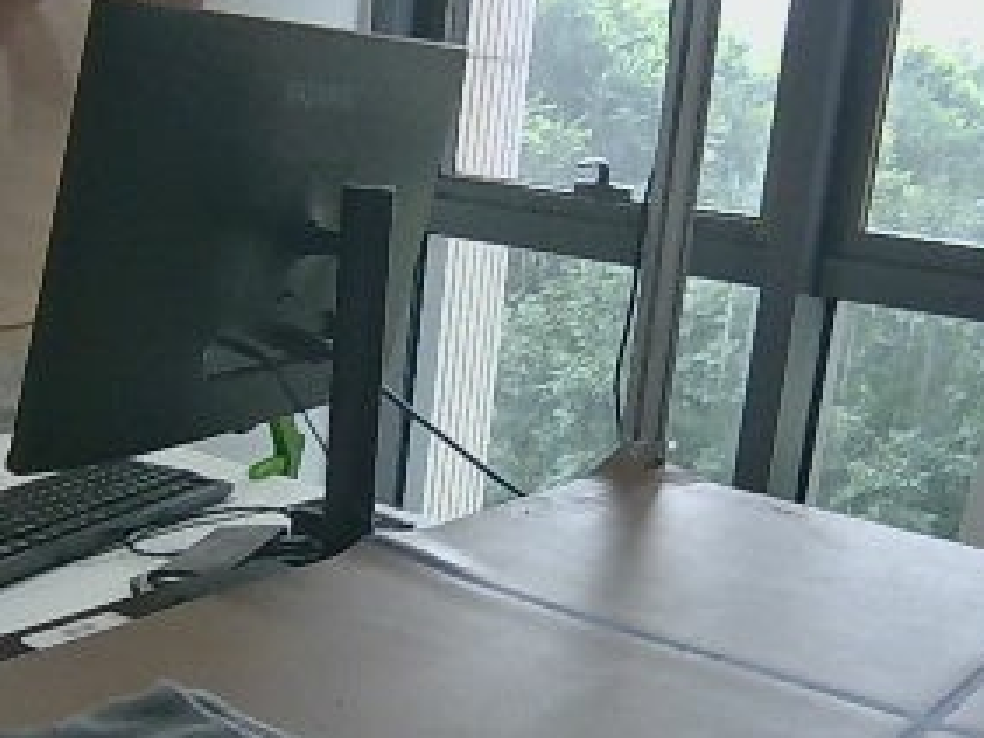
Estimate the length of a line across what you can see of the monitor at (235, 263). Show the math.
Actual span ~ 31.6 cm
Edges: (202, 438), (281, 22)
Span in pixels = sqrt((281 - 202)**2 + (438 - 22)**2) = 423 px
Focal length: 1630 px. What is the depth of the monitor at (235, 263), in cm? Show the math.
Depth = focal length * actual span / span in pixels = 1630 * 31.6 / 423 = 121.8 cm
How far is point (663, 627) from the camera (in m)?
1.026
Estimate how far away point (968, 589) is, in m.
1.176
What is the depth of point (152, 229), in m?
1.118
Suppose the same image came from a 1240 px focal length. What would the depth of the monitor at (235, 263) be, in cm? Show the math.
Depth = focal length * actual span / span in pixels = 1240 * 31.6 / 423 = 92.6 cm
